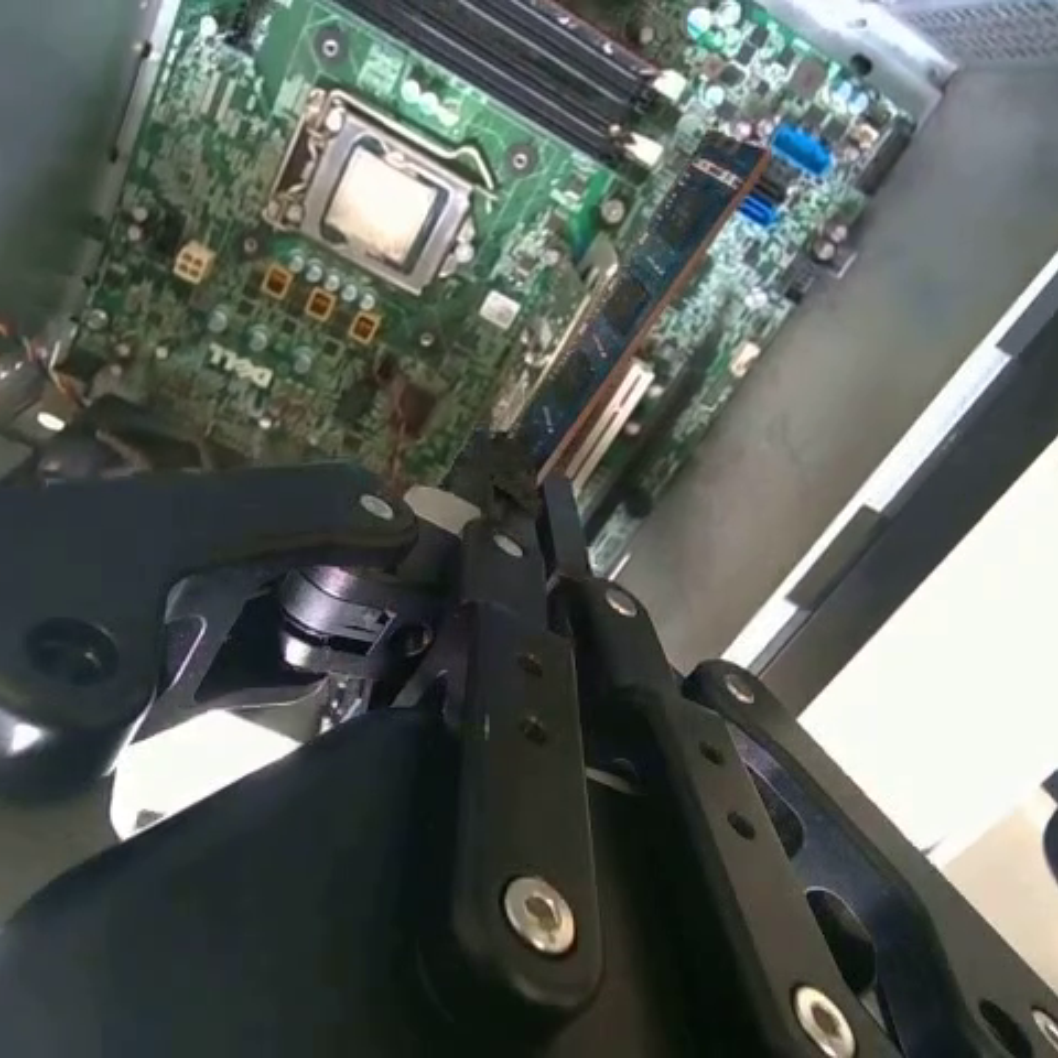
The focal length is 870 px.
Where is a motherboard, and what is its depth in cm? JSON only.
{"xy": [393, 214], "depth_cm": 32.1}
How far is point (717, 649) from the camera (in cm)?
29.0
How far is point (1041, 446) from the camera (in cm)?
19.9
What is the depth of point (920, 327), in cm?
26.3
